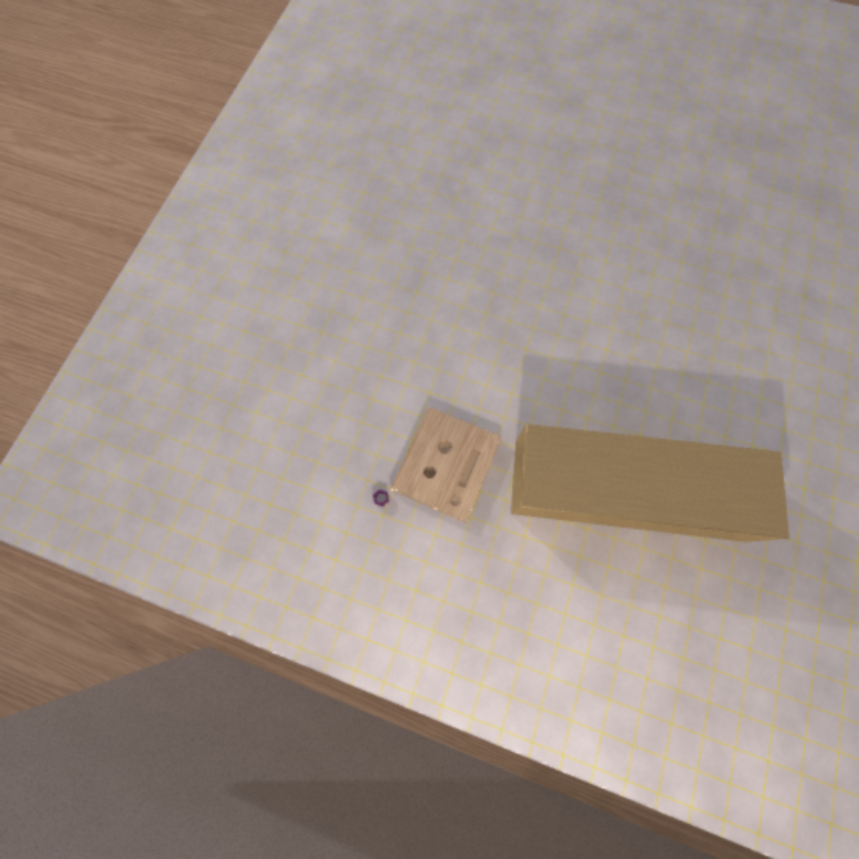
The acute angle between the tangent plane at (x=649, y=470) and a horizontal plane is 0 deg.
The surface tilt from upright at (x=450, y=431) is 89 deg.
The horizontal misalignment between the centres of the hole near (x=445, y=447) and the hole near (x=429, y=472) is 0.03 m.
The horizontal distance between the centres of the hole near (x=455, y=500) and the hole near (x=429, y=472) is 0.04 m.
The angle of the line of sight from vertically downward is 16 deg.
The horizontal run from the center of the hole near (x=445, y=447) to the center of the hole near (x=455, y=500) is 0.06 m.
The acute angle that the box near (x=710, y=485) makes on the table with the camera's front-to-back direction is 80 deg.
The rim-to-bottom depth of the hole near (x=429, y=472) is 0.01 m.
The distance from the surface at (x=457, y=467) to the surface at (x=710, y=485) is 0.25 m.
